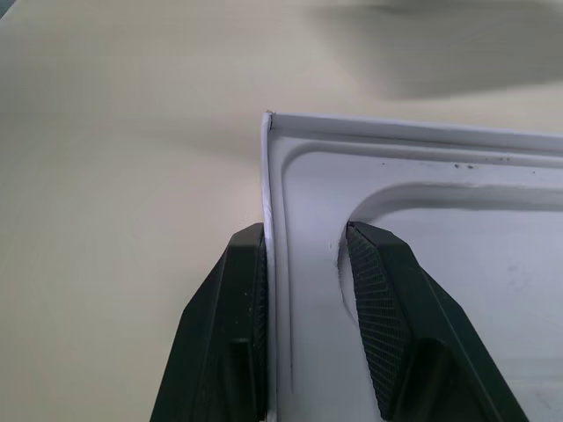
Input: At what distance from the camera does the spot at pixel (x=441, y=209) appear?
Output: 11.4 centimeters.
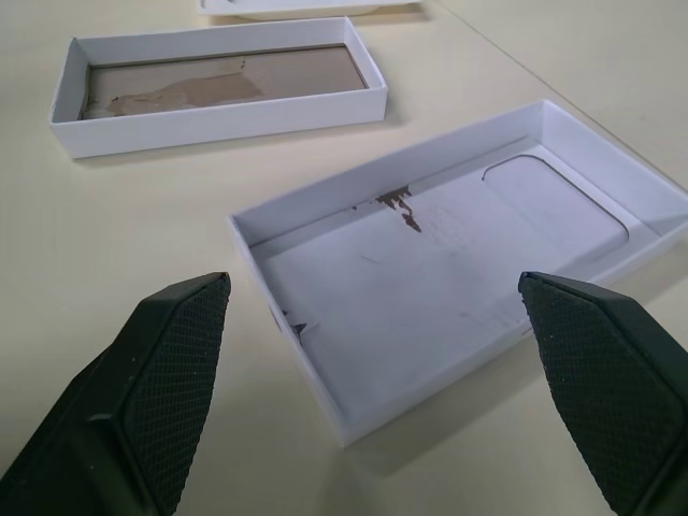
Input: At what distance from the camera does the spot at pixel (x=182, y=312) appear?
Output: 7.4 centimeters.
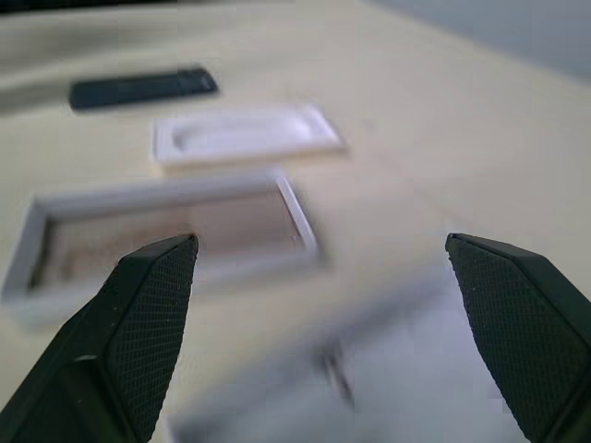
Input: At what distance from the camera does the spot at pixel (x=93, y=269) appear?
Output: 22.3 centimeters.
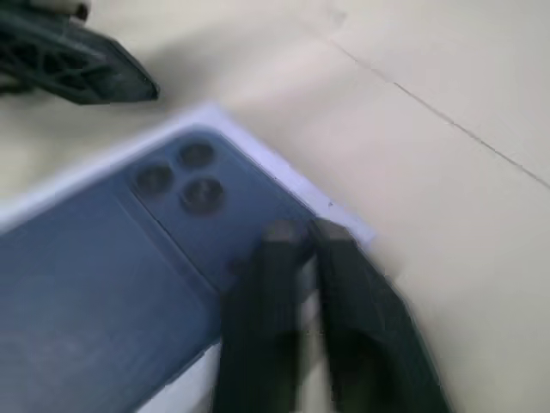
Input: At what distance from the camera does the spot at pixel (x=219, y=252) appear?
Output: 10.3 centimeters.
